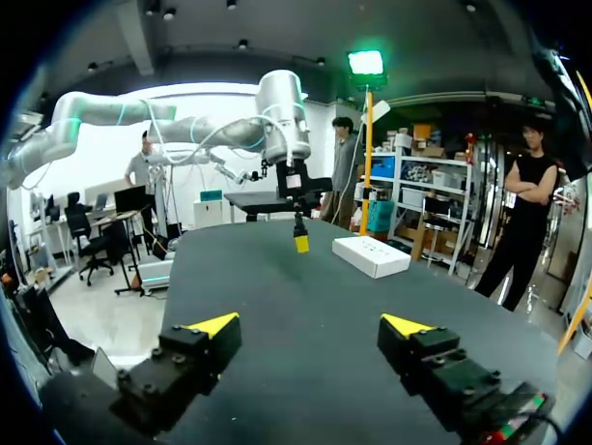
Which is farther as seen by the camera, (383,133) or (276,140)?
(383,133)

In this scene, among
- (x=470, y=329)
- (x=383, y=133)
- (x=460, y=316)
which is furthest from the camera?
(x=383, y=133)

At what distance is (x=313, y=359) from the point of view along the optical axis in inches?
9.38

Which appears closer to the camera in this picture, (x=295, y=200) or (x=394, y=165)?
(x=295, y=200)

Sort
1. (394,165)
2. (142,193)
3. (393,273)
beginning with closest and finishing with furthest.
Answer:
1. (393,273)
2. (142,193)
3. (394,165)

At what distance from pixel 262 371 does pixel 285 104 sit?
48.7 cm

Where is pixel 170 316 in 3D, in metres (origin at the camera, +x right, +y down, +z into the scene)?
(-0.240, 0.170, 0.297)

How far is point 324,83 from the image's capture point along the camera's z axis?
308.3 centimetres

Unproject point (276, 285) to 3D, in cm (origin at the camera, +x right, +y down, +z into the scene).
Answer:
(-4.4, 14.2, 44.0)

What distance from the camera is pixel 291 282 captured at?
1.495 feet

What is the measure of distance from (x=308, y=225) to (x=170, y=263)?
130.4 cm

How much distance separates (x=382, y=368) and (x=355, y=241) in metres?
0.444

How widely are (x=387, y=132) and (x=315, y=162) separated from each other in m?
1.503

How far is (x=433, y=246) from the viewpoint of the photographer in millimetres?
1866

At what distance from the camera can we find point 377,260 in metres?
0.480

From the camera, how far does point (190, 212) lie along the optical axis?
2.930m

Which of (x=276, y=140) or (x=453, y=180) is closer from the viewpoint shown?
(x=276, y=140)

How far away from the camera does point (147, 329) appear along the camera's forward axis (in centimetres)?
103.9

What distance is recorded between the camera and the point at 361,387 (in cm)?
18.3

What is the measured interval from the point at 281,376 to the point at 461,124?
348.4cm

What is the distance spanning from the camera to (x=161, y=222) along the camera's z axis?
5.516ft

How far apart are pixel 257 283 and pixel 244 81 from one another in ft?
10.554

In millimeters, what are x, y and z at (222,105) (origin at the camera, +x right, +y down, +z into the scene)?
(-1244, -1967, 2837)
